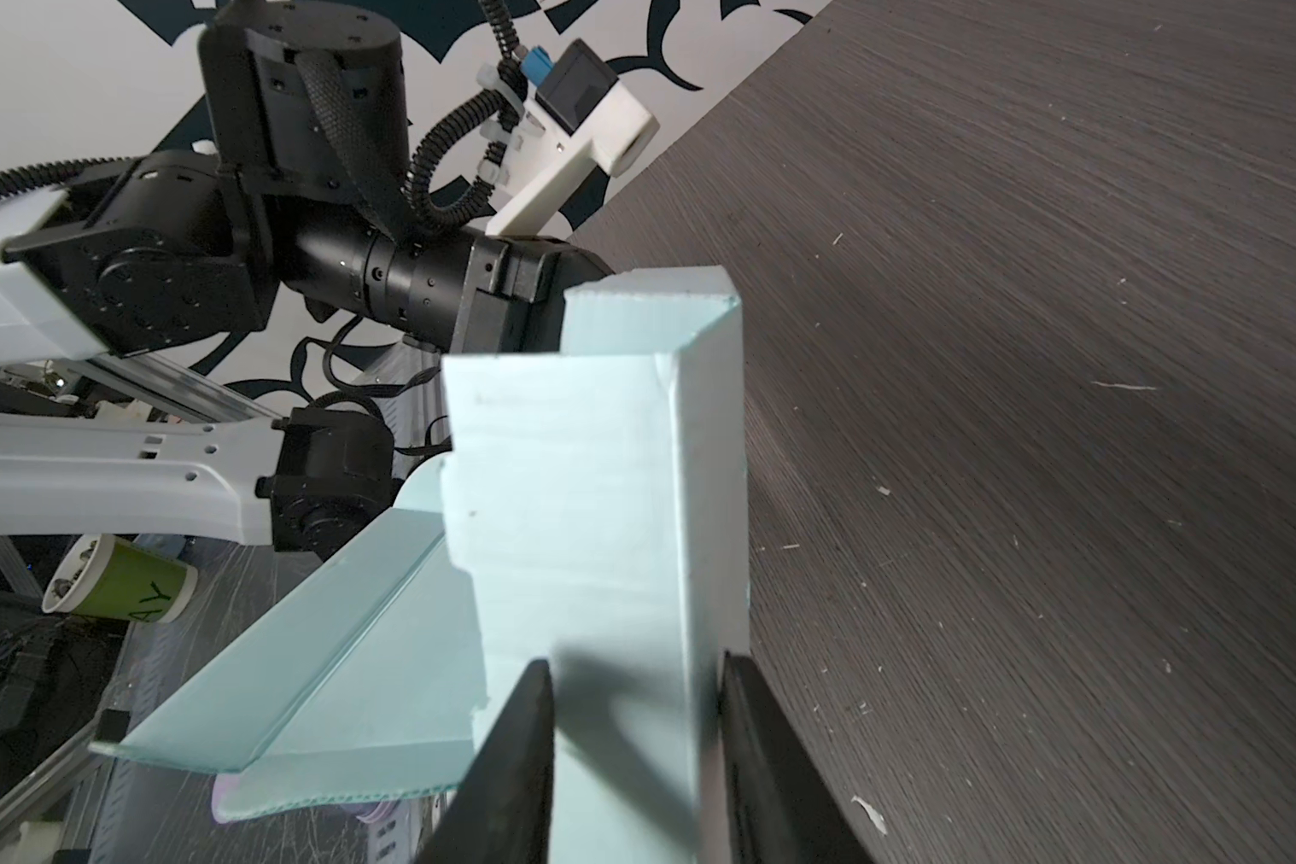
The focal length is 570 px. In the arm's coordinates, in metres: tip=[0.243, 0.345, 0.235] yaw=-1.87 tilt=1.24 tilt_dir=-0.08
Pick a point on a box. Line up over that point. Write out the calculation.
Box: pixel (584, 478)
Where the gripper would land: (633, 684)
Gap right in the picture ≈ 0.013 m (measured parallel to the ground, though from here the point appears left of the landing spot)
Gap up in the picture ≈ 0.016 m
Picture right, in the arm's axes = (cos(yaw), sin(yaw)) = (cos(-1.87), sin(-1.87)) = (-0.295, -0.956)
Picture up, in the arm's axes = (-sin(yaw), cos(yaw)) = (0.956, -0.295)
Move = gap right * picture right + gap up * picture up = 0.013 * (-0.295, -0.956) + 0.016 * (0.956, -0.295) = (0.011, -0.017) m
Goal = tip + move = (0.243, 0.345) + (0.011, -0.017) = (0.254, 0.328) m
Length of the move = sqrt(0.011^2 + (-0.017)^2) = 0.02025 m
Already lined up (within 0.02 m)? 0.02025 >= 0.02, so no
